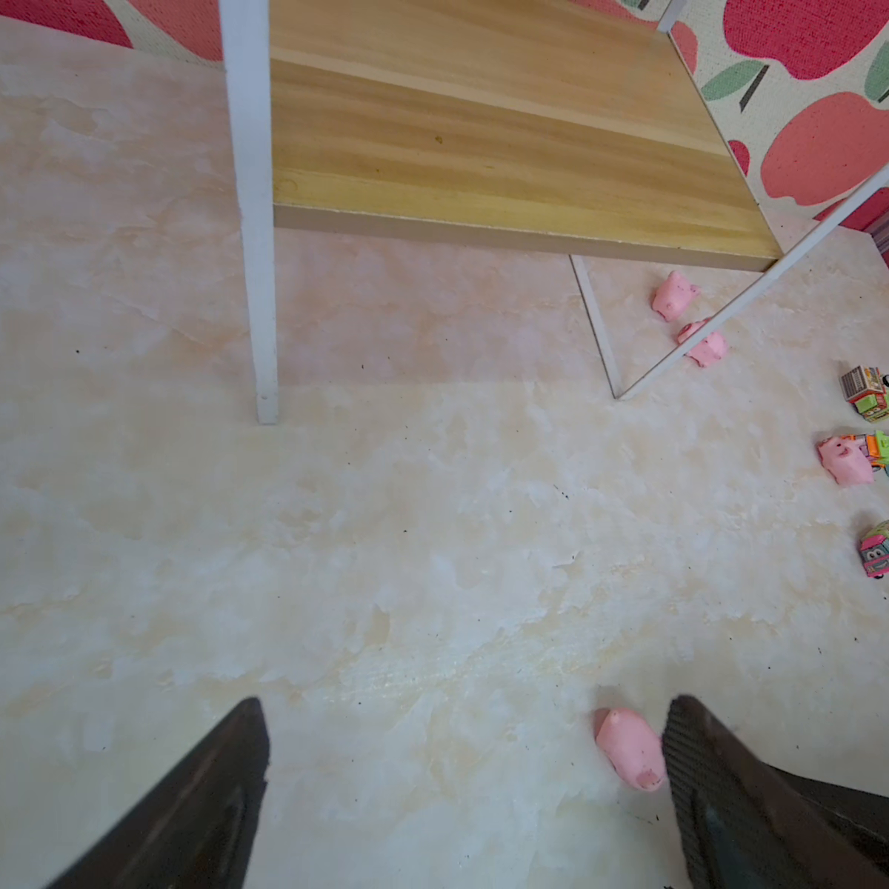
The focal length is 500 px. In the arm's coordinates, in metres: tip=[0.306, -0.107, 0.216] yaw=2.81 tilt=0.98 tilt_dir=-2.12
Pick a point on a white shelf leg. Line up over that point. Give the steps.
White shelf leg: pixel (245, 57)
Where the gripper would land: (345, 715)
Error right in the image ≈ -0.066 m
Error up in the image ≈ 0.152 m
Image right, in the arm's axes = (cos(yaw), sin(yaw)) = (cos(2.81), sin(2.81)) = (-0.946, 0.326)
Image up, in the arm's axes = (-sin(yaw), cos(yaw)) = (-0.326, -0.946)
Move = error right × image right + error up × image up = -0.066 × (-0.946, 0.326) + 0.152 × (-0.326, -0.946) = (0.013, -0.165) m
New position = tip + move = (0.306, -0.107) + (0.013, -0.165) = (0.319, -0.272) m
Distance to move = √(0.013² + (-0.165)²) = 0.166 m
Lined up already (within 0.02 m)? 0.166 ≥ 0.02, so no
